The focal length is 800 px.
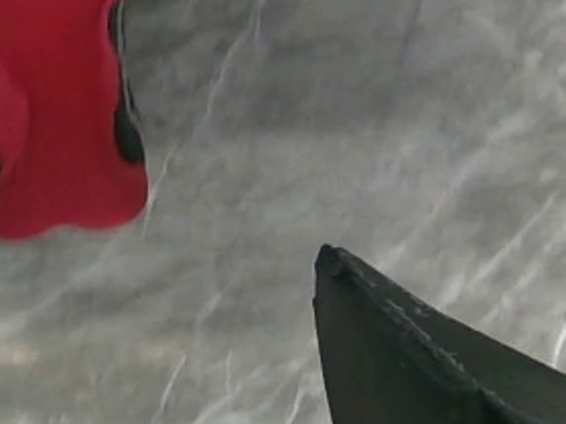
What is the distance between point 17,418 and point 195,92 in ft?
0.371

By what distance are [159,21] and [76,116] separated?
1.19 inches

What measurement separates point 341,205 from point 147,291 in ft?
0.176

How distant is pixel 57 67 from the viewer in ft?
0.438

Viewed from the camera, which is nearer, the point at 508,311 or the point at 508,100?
the point at 508,100

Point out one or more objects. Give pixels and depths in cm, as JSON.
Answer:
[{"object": "small red bow-shaped eraser", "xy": [37, 69], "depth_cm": 13.3}]

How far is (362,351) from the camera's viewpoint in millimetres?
118

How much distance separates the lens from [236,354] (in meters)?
0.227

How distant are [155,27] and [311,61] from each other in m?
0.036

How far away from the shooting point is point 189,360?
0.223m

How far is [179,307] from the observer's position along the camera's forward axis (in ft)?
0.688

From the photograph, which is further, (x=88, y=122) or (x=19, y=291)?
(x=19, y=291)

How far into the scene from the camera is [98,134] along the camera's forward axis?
144 millimetres

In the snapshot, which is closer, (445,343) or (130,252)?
(445,343)

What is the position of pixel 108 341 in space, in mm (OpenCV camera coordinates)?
(-47, 35, 210)

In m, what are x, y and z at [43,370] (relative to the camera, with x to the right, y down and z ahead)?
(-0.065, 0.043, 0.211)

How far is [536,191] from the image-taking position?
0.218 meters

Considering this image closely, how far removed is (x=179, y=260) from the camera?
7.85 inches
